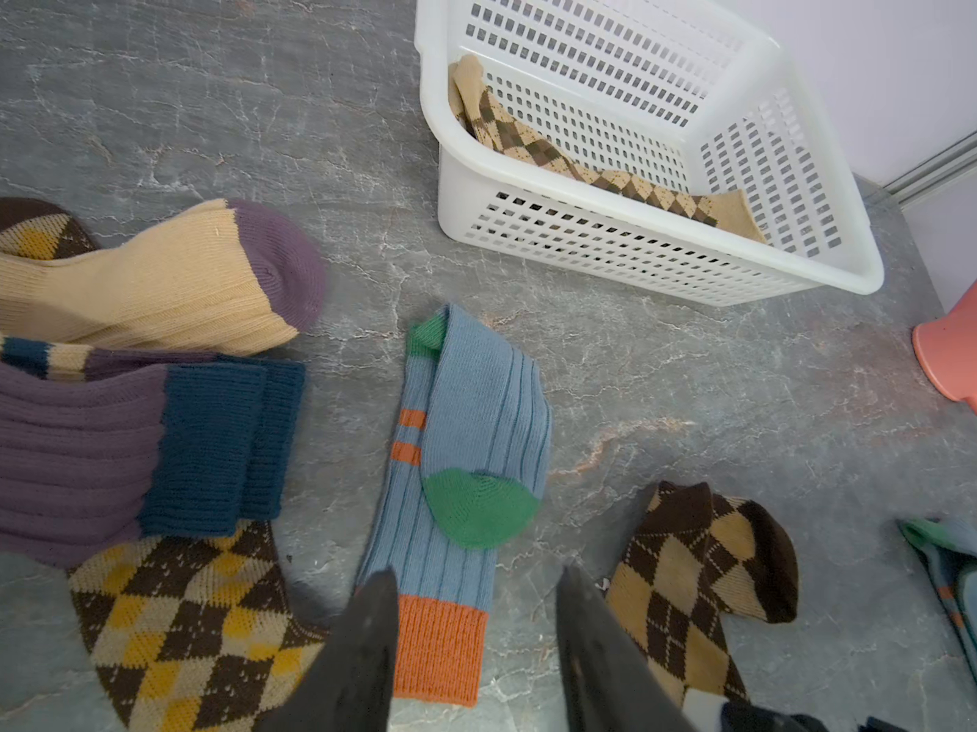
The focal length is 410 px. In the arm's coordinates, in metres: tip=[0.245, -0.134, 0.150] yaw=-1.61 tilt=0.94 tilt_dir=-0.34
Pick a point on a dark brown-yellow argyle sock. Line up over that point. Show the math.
Dark brown-yellow argyle sock: pixel (201, 646)
Spot straight below the gripper: (366, 570)
Gap right in the image ≈ -0.067 m
Gap up in the image ≈ -0.026 m
Image right, in the arm's axes = (cos(yaw), sin(yaw)) = (cos(-1.61), sin(-1.61)) = (-0.039, -0.999)
Image up, in the arm's axes = (-sin(yaw), cos(yaw)) = (0.999, -0.039)
Move = gap right × image right + gap up × image up = -0.067 × (-0.039, -0.999) + (-0.026) × (0.999, -0.039) = (-0.023, 0.068) m
New position = tip + move = (0.245, -0.134) + (-0.023, 0.068) = (0.222, -0.066) m
Length of the move = √((-0.023)² + 0.068²) = 0.072 m
Lined up before the move (within 0.02 m)? 0.072 ≥ 0.02, so no
